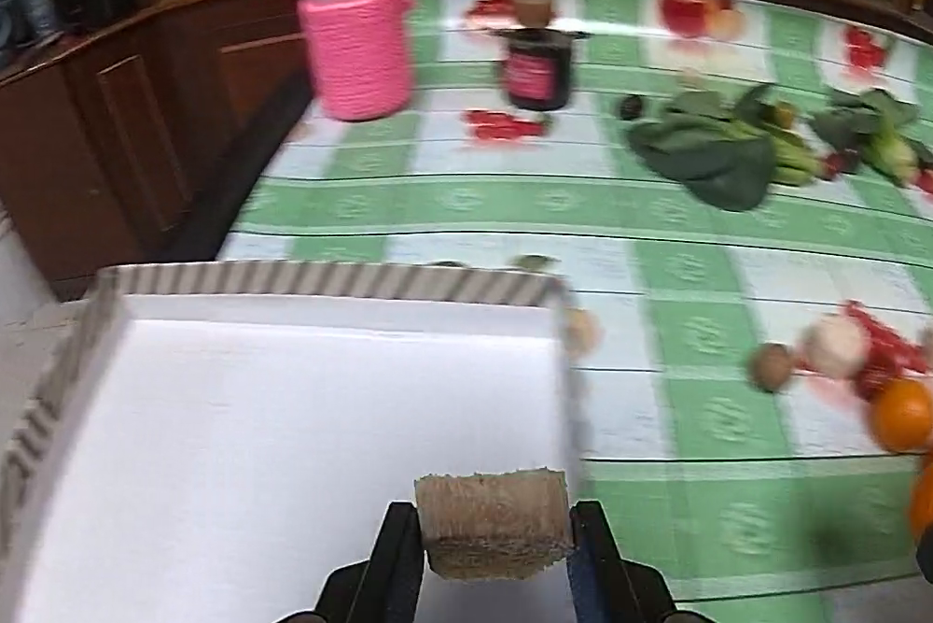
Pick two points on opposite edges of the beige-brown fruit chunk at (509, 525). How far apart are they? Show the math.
Real size ≈ 2.9 cm
Edge pixels: (421, 530), (568, 522)
Size in pixels = √((568 − 421)² + (530 − 522)²) = 147 px
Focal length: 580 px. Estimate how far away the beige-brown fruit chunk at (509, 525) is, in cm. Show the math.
Depth = focal length × real size / size in pixels = 580 × 2.9 / 147 = 11.4 cm
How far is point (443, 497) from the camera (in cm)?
11.2
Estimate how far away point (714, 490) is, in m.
0.22
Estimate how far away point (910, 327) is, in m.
0.27
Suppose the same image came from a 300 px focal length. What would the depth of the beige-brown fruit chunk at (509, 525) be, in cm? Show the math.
Depth = focal length × real size / size in pixels = 300 × 2.9 / 147 = 5.9 cm
